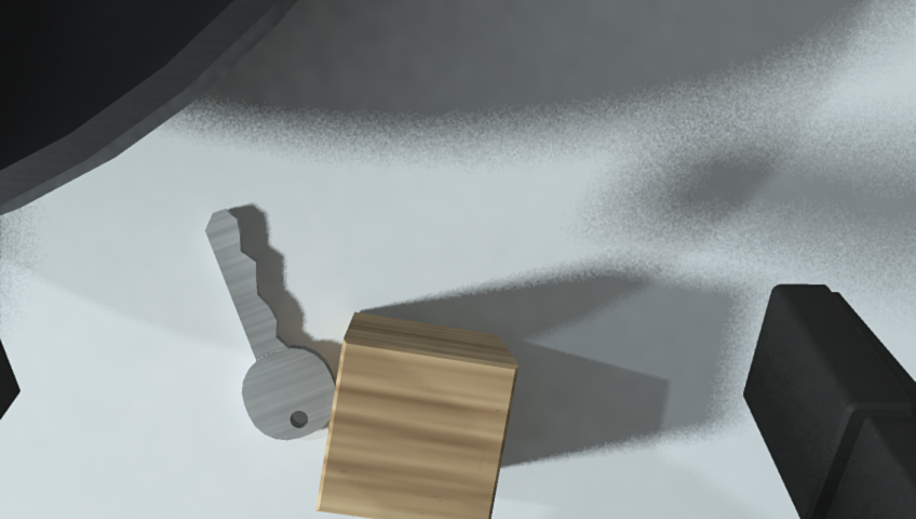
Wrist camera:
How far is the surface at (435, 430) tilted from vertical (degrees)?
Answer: 90
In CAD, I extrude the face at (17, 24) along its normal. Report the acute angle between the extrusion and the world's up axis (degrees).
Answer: 34
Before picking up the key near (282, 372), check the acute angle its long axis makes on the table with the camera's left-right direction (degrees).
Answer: 70
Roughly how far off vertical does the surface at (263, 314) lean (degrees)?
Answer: 90
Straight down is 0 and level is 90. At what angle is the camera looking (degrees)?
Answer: 6
